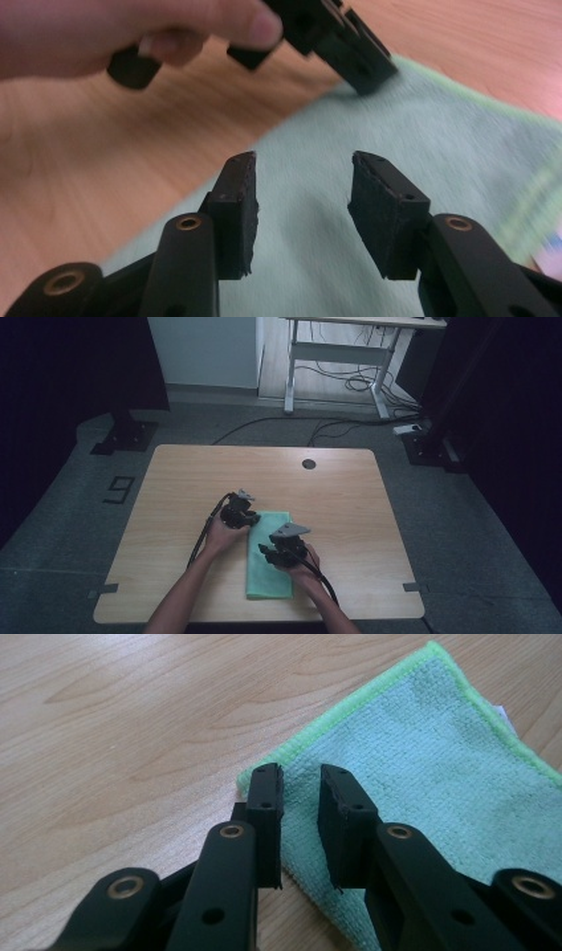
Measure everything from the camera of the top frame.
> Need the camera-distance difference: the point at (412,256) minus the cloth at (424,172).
-0.070 meters
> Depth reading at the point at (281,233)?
0.136 meters
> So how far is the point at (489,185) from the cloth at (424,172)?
0.029 meters
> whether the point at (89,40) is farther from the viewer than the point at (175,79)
no
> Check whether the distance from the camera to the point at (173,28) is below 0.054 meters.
no
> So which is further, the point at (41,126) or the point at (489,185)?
the point at (41,126)
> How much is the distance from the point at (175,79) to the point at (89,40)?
0.088 meters
